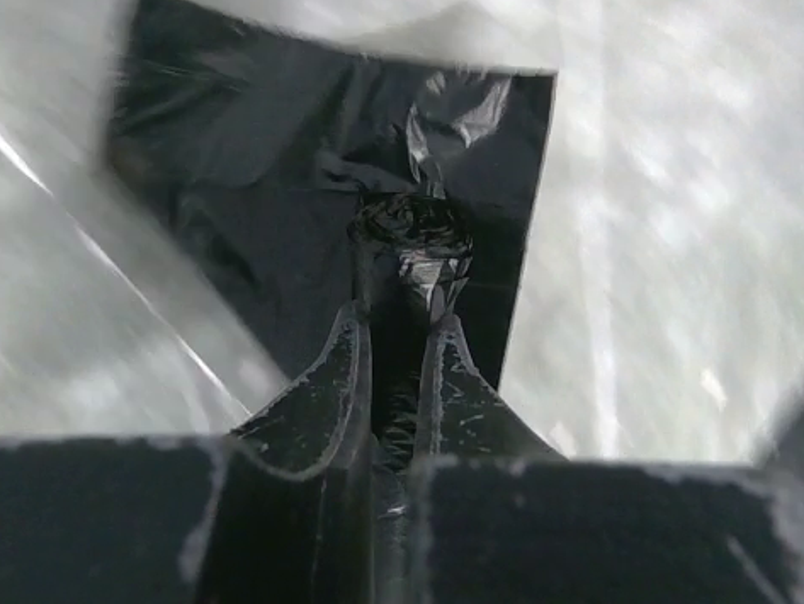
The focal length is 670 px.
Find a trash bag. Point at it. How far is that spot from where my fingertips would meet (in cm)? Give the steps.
Where the fingertips would meet: pixel (411, 326), depth: about 14.9 cm
Trash bag: pixel (254, 133), depth: about 16.9 cm
Ahead = object depth - fingertip depth = 16.9 - 14.9 = 2.0 cm
Right of the fingertips: about -4.1 cm
Down from the fingertips: about -4.7 cm
Distance = sqrt(ahead^2 + right^2 + down^2) = sqrt(2.0^2 + (-4.1)^2 + (-4.7)^2) = 6.5 cm
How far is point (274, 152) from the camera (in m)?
0.170
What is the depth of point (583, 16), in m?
0.236
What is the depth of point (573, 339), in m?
0.268
